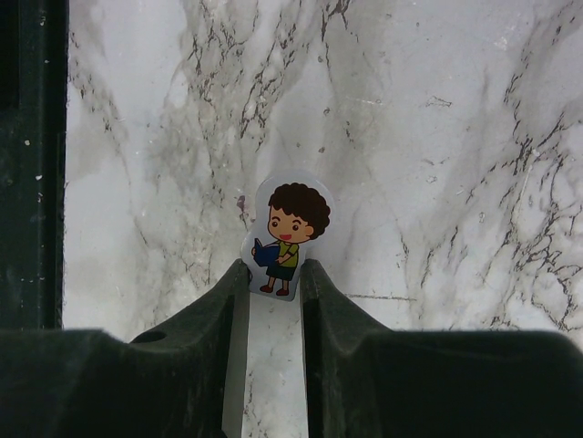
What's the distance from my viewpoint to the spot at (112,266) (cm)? 15.5
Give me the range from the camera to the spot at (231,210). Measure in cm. 14.8
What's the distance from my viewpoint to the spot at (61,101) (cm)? 14.1
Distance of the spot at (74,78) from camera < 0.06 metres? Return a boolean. false
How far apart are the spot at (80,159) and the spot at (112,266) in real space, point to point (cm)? 4.7
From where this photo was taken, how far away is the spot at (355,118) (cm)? 13.9
